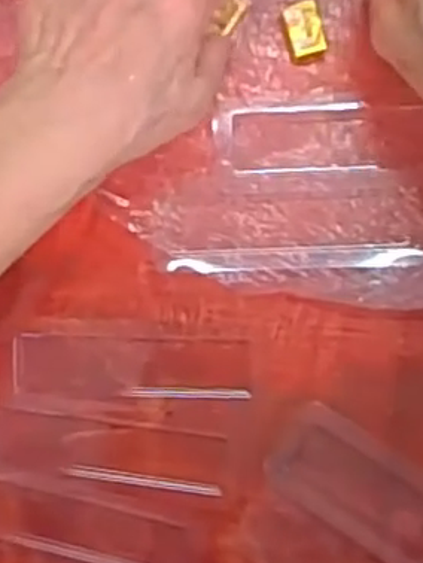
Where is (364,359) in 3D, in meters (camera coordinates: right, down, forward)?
(0.078, 0.041, 0.439)

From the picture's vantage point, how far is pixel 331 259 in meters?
0.44

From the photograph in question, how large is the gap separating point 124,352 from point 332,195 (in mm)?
133

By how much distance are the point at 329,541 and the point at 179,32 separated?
0.26 metres

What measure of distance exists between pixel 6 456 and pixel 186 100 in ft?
0.66

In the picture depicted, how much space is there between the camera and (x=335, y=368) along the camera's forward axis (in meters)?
0.44

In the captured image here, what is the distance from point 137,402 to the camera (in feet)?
1.43

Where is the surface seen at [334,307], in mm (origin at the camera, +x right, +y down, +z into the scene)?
(63, 14, 440)

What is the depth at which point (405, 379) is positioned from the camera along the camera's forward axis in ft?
1.44

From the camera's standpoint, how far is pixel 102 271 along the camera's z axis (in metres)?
0.44

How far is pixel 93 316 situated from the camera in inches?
17.13

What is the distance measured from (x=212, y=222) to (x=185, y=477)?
0.13 metres

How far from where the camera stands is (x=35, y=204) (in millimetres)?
343

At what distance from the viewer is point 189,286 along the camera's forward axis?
438 mm

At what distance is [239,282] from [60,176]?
12.8 cm

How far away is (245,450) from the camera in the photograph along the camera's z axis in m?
0.43

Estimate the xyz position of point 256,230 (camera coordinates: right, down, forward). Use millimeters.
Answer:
(23, -26, 440)

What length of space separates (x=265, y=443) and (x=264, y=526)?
4.4cm
